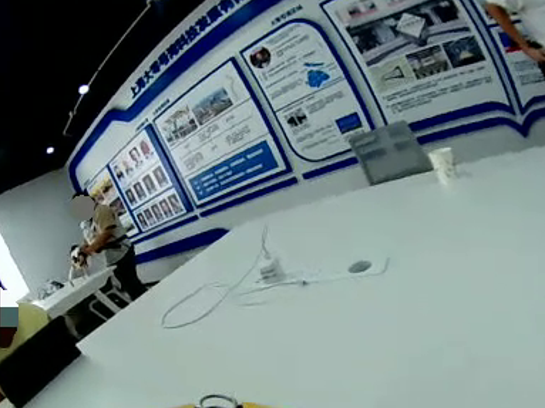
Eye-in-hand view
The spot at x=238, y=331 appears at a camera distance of 418 millimeters.
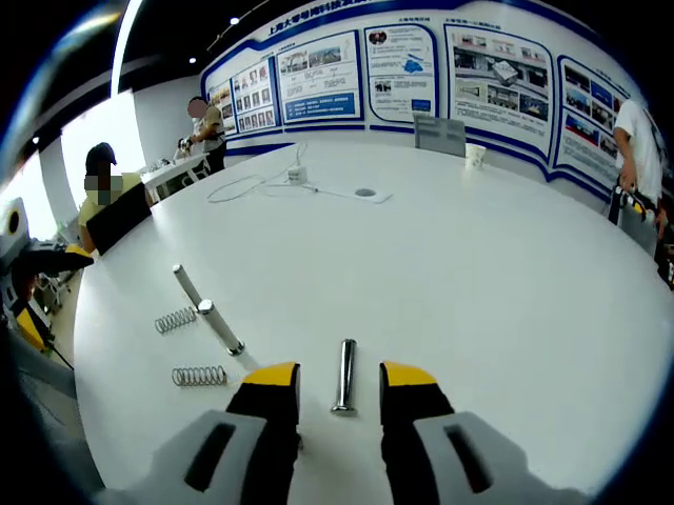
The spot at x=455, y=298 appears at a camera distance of 197 millimeters.
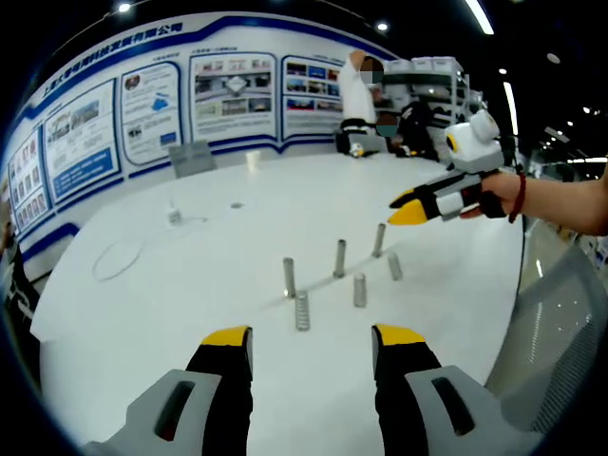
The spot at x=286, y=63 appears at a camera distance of 1709 millimeters.
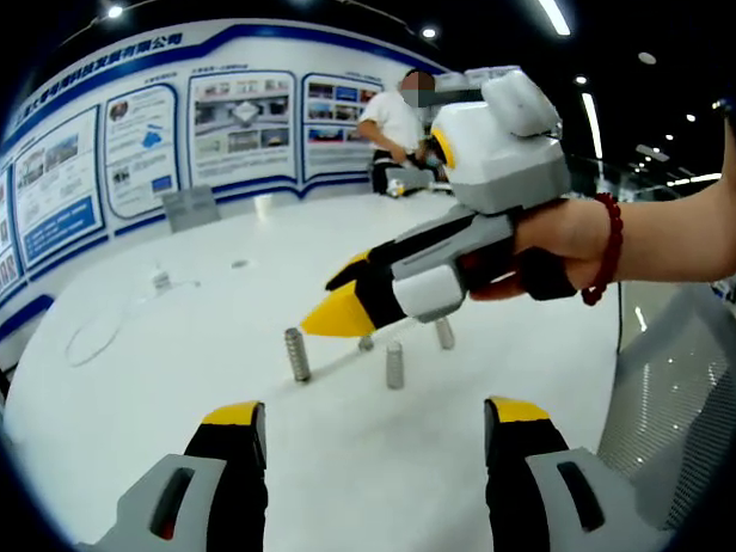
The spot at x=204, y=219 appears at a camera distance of 1541 millimeters.
